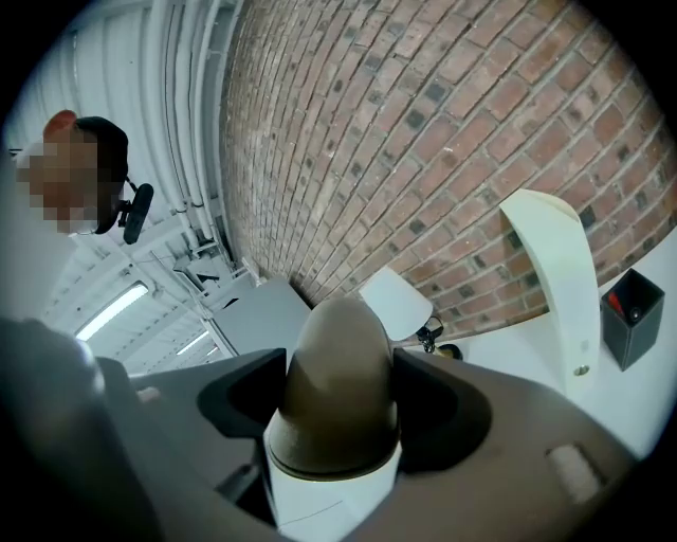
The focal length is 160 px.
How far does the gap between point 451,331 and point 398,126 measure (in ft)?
2.15

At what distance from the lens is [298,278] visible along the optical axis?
1.06 meters

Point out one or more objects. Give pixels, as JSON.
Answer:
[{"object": "strip light", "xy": [110, 307]}]

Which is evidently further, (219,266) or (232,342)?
(219,266)

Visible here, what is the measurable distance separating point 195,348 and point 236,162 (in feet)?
14.86

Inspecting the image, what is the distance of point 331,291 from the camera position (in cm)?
86.6

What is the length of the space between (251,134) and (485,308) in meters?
1.22

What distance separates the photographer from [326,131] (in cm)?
40.9

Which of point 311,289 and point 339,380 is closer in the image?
point 339,380

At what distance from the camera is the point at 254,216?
3.385 feet

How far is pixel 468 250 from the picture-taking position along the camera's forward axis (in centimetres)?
34.1

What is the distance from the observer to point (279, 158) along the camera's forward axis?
591 mm

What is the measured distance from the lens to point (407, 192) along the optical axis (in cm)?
37.2

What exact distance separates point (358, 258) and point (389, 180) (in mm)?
306

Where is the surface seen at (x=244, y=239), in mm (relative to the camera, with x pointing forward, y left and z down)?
(1446, 915, -304)

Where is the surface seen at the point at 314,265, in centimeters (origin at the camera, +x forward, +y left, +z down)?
(83.7, 11.9, -2.8)

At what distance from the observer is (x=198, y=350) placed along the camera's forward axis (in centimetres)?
310.3
